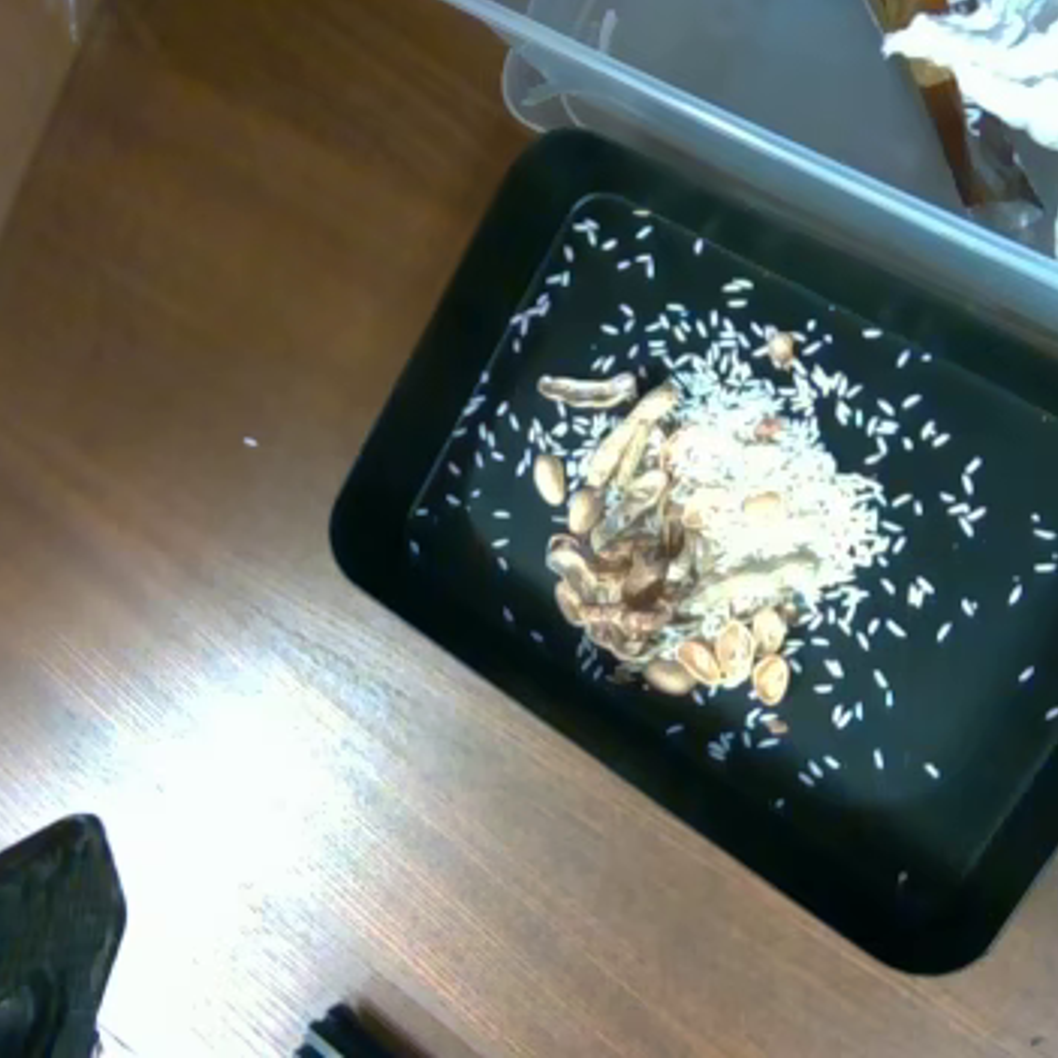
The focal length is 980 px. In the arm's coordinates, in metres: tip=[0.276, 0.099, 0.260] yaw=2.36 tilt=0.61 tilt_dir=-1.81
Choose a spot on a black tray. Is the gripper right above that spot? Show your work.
Black tray: pixel (905, 845)
Going straight down, the gripper lands at: (853, 655)
Gap right in the image ≈ 0.017 m
Gap up in the image ≈ -0.066 m
Image right, in the arm's axes = (cos(yaw), sin(yaw)) = (cos(2.36), sin(2.36)) = (-0.710, 0.704)
Image up, in the arm's axes = (-sin(yaw), cos(yaw)) = (-0.704, -0.710)
Move = gap right * image right + gap up * image up = 0.017 * (-0.710, 0.704) + (-0.066) * (-0.704, -0.710) = (0.034, 0.059) m
New position = tip + move = (0.276, 0.099) + (0.034, 0.059) = (0.310, 0.158) m
Distance to move = sqrt(0.034^2 + 0.059^2) = 0.068 m
Lined up (within 0.02 m)? 0.068 >= 0.02, so no
